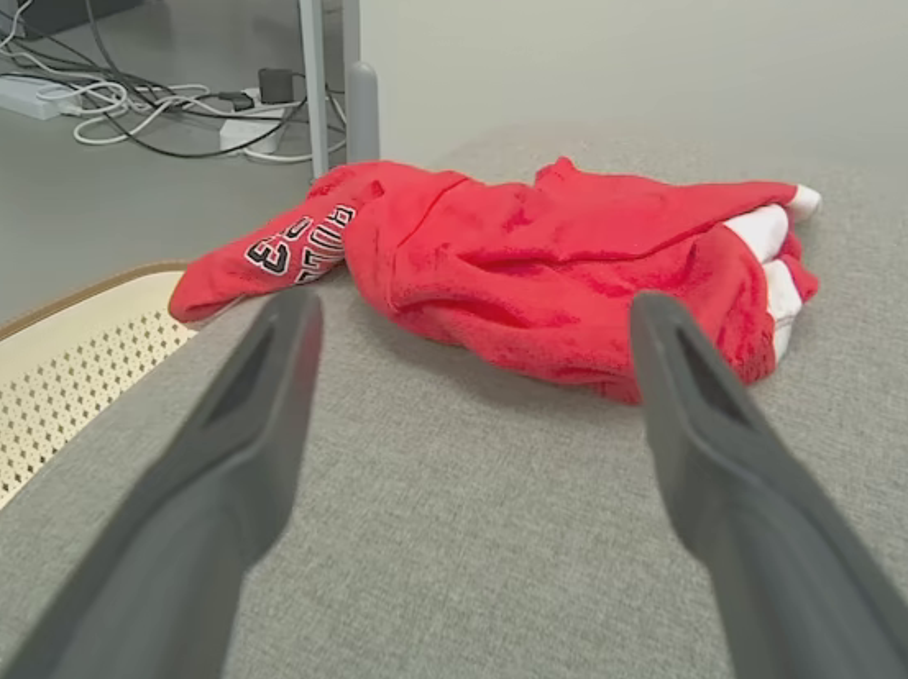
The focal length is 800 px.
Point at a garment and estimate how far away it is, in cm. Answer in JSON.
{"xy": [536, 258], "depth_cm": 31.5}
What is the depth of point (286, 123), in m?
1.44
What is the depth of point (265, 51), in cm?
185.3
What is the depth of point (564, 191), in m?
0.41
